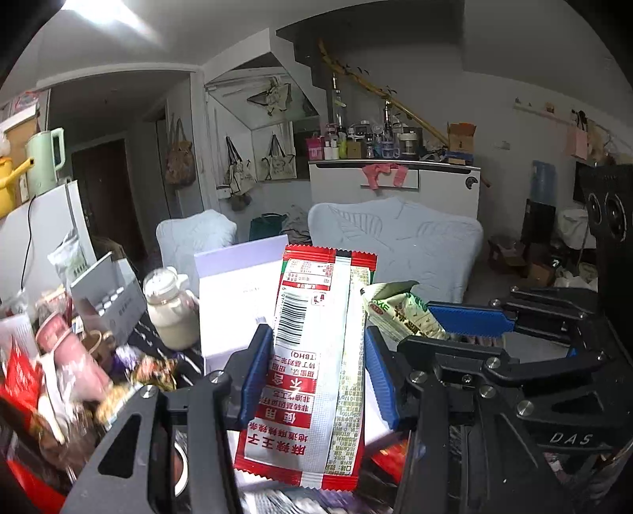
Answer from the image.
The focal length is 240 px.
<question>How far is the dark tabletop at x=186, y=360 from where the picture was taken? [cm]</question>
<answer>I'd estimate 40.8 centimetres.</answer>
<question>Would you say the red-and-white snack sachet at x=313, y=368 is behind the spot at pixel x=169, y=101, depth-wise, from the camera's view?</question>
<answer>nope</answer>
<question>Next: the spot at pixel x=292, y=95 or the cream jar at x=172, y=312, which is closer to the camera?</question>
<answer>The cream jar at x=172, y=312 is closer to the camera.</answer>
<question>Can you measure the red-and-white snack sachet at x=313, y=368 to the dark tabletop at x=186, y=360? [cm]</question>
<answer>I'd say 41.7 centimetres.</answer>
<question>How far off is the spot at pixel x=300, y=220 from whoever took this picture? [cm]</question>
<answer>212.3 centimetres or so.</answer>
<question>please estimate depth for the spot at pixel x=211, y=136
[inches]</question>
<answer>Roughly 65.1 inches from the viewpoint.</answer>
